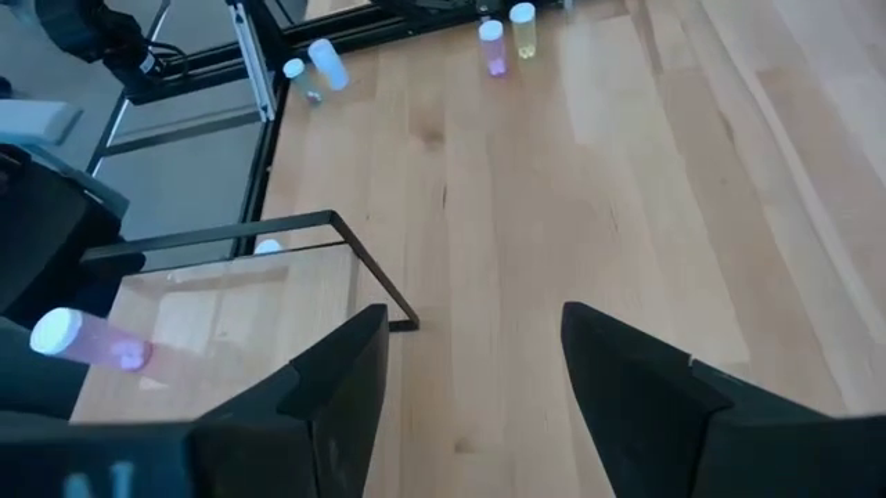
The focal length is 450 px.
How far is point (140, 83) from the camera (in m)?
0.708
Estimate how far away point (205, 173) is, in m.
1.877
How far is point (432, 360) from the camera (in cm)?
40.2
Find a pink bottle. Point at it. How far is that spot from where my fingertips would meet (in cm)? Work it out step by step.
Where the fingertips would meet: pixel (484, 319), depth ~ 10.9 cm
Pink bottle: pixel (72, 336), depth ~ 25.6 cm
Ahead = object depth - fingertip depth = 25.6 - 10.9 = 14.7 cm
Right of the fingertips ~ -22.6 cm
Down from the fingertips ~ 3.6 cm
Distance = sqrt(ahead**2 + right**2 + down**2) = sqrt(14.7**2 + (-22.6)**2 + 3.6**2) = 27.2 cm
